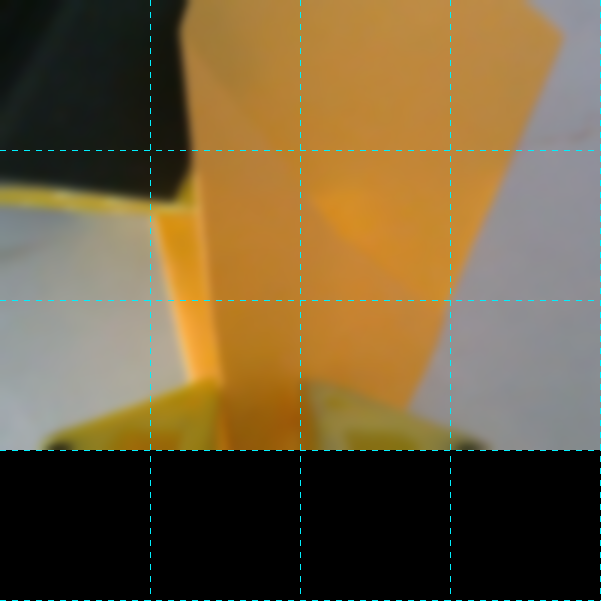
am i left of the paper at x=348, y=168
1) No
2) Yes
2) Yes
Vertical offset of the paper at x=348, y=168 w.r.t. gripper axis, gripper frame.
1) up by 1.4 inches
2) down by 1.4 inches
1) up by 1.4 inches
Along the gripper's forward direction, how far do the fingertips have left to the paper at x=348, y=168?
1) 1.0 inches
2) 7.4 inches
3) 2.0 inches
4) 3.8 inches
3) 2.0 inches
